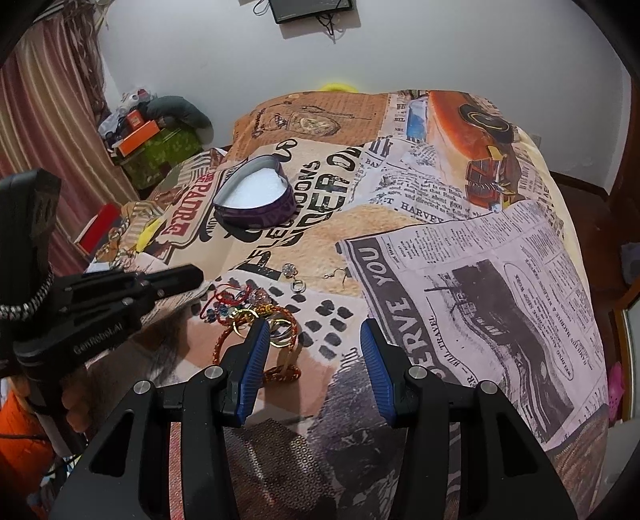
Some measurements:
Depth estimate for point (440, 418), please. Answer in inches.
2.1 inches

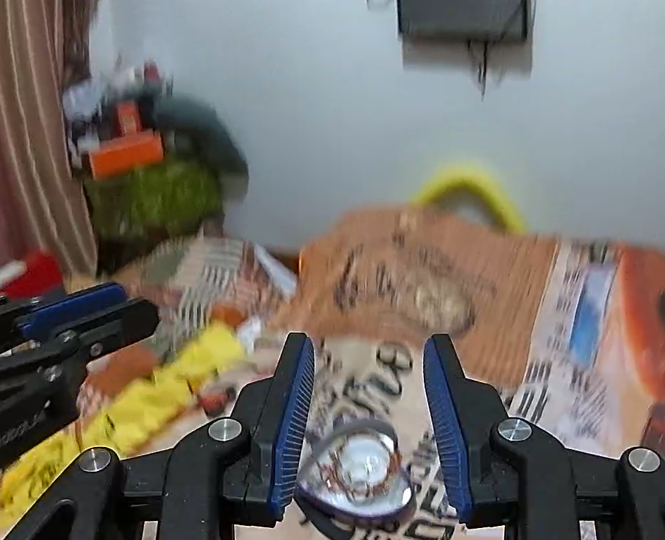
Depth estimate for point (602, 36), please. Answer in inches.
37.8 inches

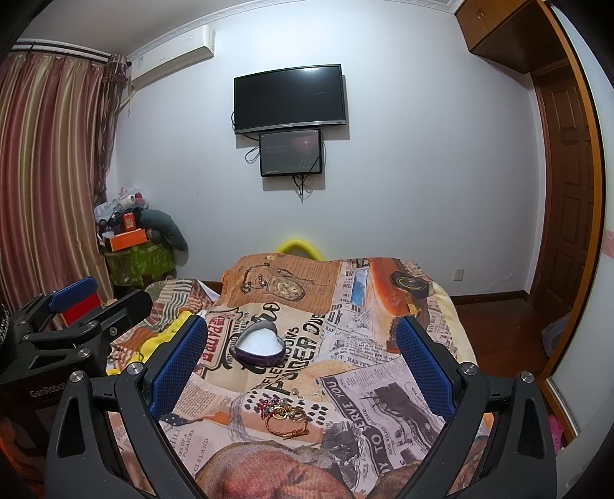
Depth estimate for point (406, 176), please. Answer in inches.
54.4 inches

